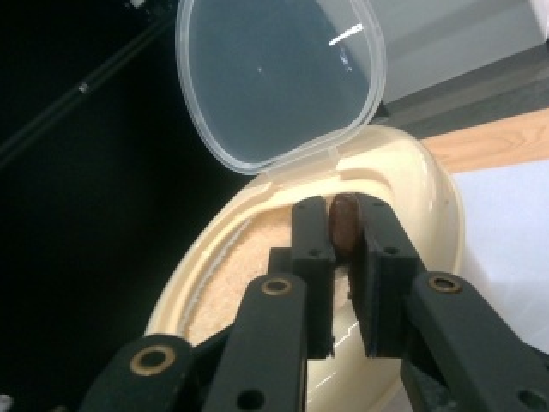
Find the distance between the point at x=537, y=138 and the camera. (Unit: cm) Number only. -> 34.4
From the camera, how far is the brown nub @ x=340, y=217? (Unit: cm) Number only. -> 9.4
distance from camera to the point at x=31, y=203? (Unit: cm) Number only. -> 105.2
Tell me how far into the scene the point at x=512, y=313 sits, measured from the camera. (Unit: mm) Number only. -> 234
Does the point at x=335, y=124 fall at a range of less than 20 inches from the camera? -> yes
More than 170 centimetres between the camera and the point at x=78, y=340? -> no
